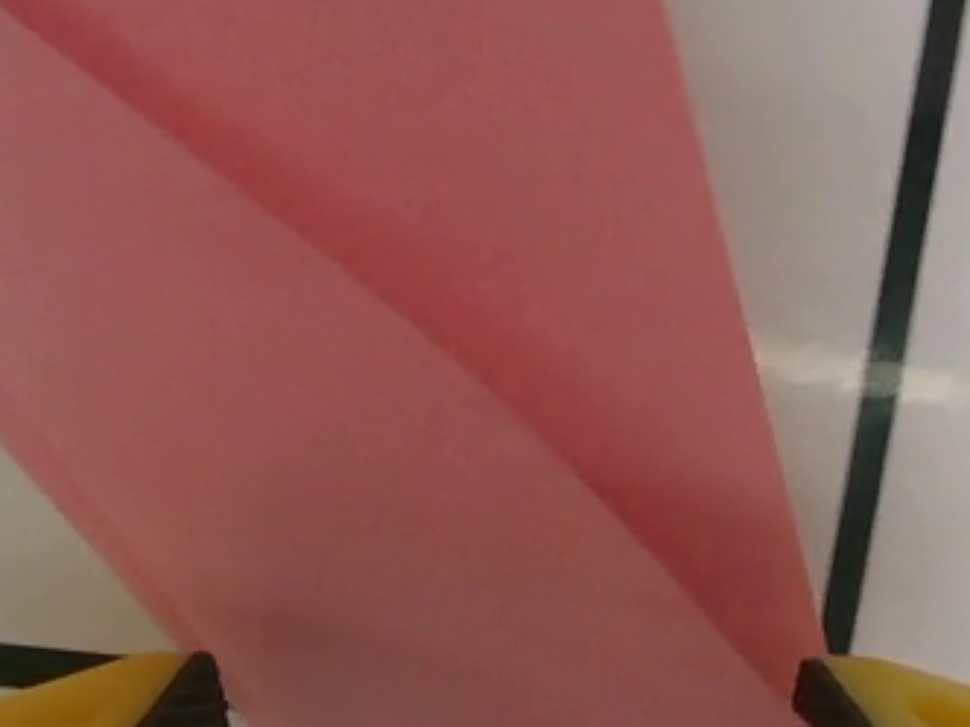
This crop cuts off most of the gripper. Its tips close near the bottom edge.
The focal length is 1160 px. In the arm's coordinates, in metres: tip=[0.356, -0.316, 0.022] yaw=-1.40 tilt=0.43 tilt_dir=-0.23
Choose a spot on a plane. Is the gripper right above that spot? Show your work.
Plane: pixel (354, 313)
Where the gripper would land: (507, 704)
Offset right in the image ≈ -0.011 m
Offset up in the image ≈ 0.031 m
Image right, in the arm's axes = (cos(yaw), sin(yaw)) = (cos(-1.40), sin(-1.40)) = (0.170, -0.985)
Image up, in the arm's axes = (-sin(yaw), cos(yaw)) = (0.985, 0.170)
Move = offset right · image right + offset up · image up = -0.011 · (0.170, -0.985) + 0.031 · (0.985, 0.170) = (0.029, 0.016) m
New position = tip + move = (0.356, -0.316) + (0.029, 0.016) = (0.385, -0.300) m
Distance to move = √(0.029² + 0.016²) = 0.033 m
Lined up (within 0.02 m)? 0.033 ≥ 0.02, so no
